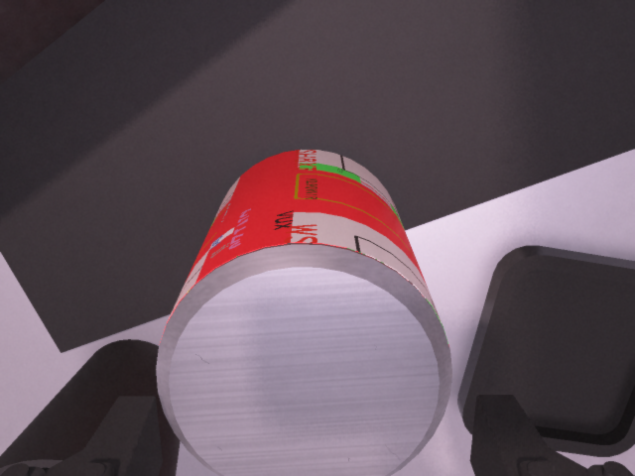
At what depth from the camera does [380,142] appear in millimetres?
246

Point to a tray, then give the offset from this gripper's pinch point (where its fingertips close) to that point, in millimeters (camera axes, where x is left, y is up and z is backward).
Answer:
[560, 347], offset (-105, 0, -118)

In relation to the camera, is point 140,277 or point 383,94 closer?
point 383,94

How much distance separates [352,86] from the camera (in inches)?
9.41

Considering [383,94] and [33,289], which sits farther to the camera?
[33,289]

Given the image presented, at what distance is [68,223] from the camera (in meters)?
0.257

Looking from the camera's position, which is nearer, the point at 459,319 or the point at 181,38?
the point at 181,38

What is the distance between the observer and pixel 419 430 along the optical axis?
160 millimetres

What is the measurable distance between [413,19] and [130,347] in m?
0.172

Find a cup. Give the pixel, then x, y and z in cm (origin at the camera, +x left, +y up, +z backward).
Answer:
(90, 407), at (7.8, -5.8, -21.9)

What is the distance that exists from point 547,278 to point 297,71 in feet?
0.434

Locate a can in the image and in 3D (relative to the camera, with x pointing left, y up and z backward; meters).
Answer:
(305, 329), at (0.003, -0.022, -0.150)

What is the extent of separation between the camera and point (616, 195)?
0.841ft

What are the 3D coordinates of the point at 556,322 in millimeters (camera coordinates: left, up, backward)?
(-102, -36, -272)

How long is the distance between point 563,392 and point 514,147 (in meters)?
0.115

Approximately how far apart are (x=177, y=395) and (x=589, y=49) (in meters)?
0.189

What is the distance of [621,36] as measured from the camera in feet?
0.765

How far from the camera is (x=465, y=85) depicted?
0.239m

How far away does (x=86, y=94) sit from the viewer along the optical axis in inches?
9.43

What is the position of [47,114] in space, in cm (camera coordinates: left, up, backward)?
(10.2, 4.7, -24.2)
